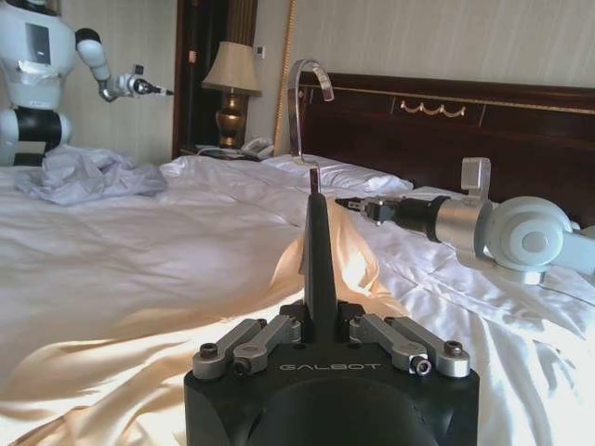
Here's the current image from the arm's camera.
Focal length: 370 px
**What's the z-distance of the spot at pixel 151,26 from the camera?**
About 333.1 centimeters

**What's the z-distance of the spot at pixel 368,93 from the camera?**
About 212.0 centimeters

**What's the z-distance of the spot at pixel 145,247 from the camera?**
About 84.8 centimeters

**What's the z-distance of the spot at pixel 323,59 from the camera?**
About 236.9 centimeters

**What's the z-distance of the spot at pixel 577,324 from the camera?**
About 71.0 centimeters

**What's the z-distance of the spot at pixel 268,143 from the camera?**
About 263.4 centimeters

